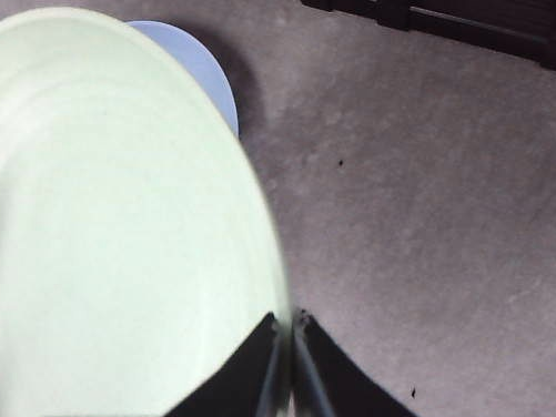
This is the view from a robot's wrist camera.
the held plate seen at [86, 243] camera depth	18.6 centimetres
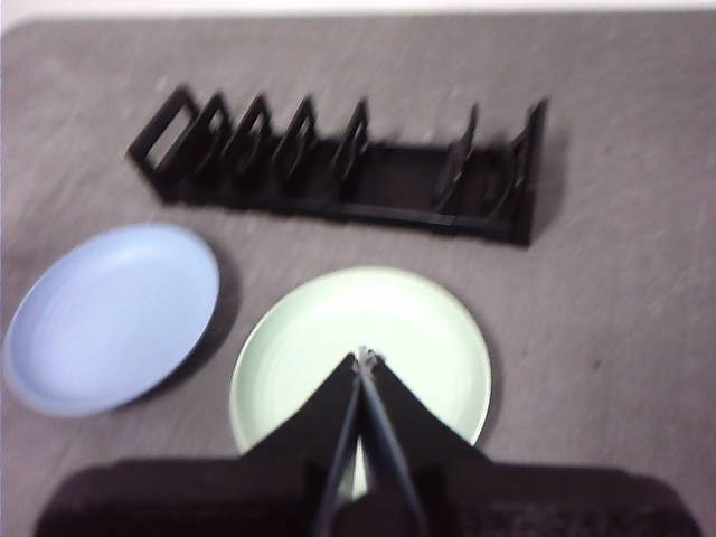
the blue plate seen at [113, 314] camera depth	48.5 centimetres
